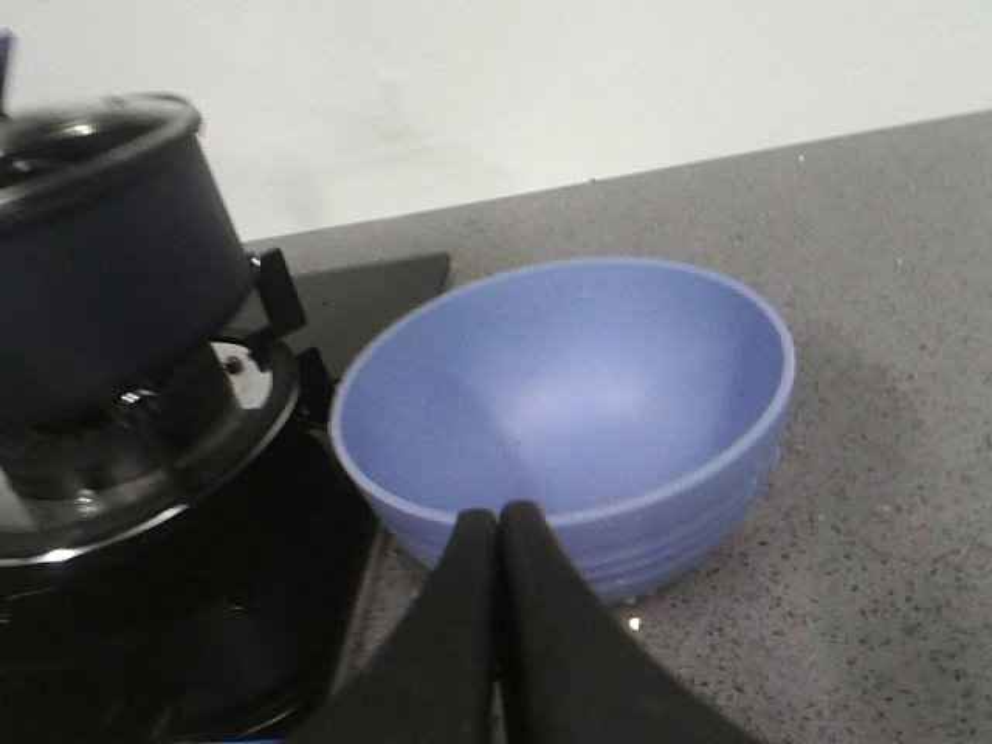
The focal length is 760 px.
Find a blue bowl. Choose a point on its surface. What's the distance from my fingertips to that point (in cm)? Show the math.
Where the fingertips would meet: pixel (506, 561), depth ~ 11.7 cm
Blue bowl: pixel (574, 405), depth ~ 31.6 cm
Ahead = object depth - fingertip depth = 31.6 - 11.7 = 19.9 cm
Right of the fingertips ~ 3.0 cm
Down from the fingertips ~ -1.1 cm
Distance = sqrt(ahead**2 + right**2 + down**2) = sqrt(19.9**2 + 3.0**2 + (-1.1)**2) = 20.2 cm
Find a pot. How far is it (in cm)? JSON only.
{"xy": [107, 264], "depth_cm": 28.8}
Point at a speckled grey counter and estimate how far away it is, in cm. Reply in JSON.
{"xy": [868, 510], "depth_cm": 26.3}
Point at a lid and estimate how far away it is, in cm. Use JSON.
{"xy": [92, 132], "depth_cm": 35.6}
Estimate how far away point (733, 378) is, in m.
0.262
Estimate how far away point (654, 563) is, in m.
0.203
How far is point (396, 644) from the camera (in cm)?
7.7
